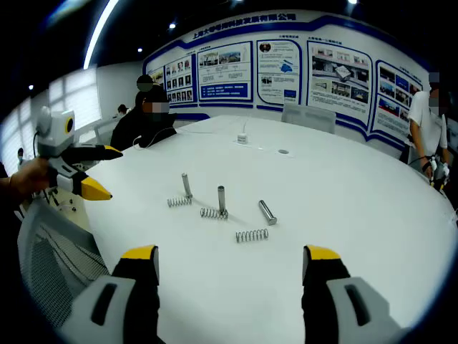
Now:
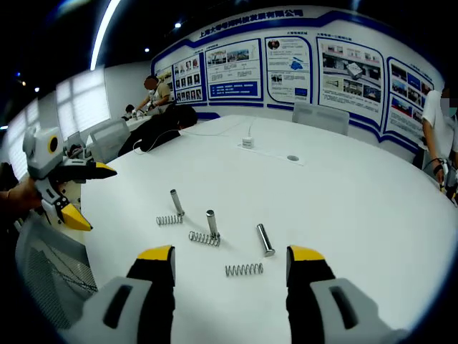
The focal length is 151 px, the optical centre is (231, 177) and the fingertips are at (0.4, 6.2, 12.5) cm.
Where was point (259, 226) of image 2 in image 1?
[261, 202]
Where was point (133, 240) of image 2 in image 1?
[145, 221]
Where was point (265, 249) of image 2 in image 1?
[268, 219]
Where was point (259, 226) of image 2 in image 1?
[260, 202]
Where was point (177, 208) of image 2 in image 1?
[187, 191]
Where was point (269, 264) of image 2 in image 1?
[273, 231]
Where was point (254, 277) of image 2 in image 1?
[261, 241]
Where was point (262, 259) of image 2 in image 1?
[266, 226]
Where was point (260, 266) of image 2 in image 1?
[265, 232]
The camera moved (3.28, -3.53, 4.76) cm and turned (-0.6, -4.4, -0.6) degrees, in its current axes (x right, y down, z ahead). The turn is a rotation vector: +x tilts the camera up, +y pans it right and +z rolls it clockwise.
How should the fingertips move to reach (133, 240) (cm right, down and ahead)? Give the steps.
In image 1: (145, 221)
Lens distortion: too large to triangulate
Depth by eye ~ 22.1 cm
Right of the camera ~ -18.5 cm
Down from the camera ~ 11.9 cm
From the fingertips = (right, down, depth) - fingertips = (-18.5, 11.9, 22.1) - (0.4, 6.2, 12.5) = (-18.9, 5.7, 9.6) cm
Between the fingers? no
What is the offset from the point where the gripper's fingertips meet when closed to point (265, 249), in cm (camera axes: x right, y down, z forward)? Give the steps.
In image 1: (268, 219)
Lens distortion: too large to triangulate
Depth by eye ~ 19.8 cm
Right of the camera ~ 5.0 cm
Down from the camera ~ 10.6 cm
From the fingertips = (right, down, depth) - fingertips = (5.0, 10.6, 19.8) - (0.4, 6.2, 12.5) = (4.6, 4.4, 7.3) cm
Between the fingers? no
